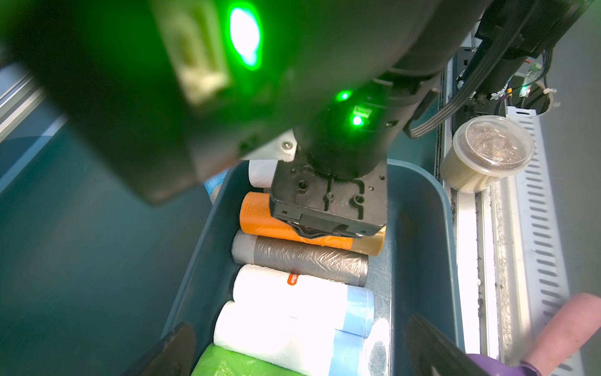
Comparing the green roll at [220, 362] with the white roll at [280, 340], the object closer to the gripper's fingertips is the white roll.
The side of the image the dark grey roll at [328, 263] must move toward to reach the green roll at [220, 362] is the left.
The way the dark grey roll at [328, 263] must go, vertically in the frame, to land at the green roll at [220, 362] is down.
